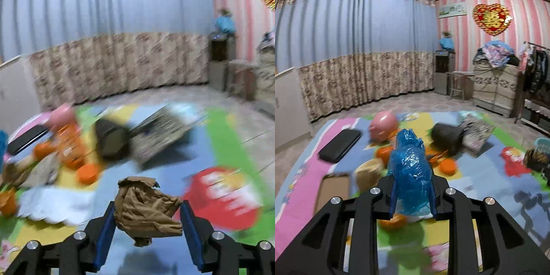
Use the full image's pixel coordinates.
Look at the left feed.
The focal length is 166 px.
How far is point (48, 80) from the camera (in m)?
1.743
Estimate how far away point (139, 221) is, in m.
0.096
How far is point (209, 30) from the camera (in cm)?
210.0
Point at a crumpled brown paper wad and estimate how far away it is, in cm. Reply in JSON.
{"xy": [145, 210], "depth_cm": 9.9}
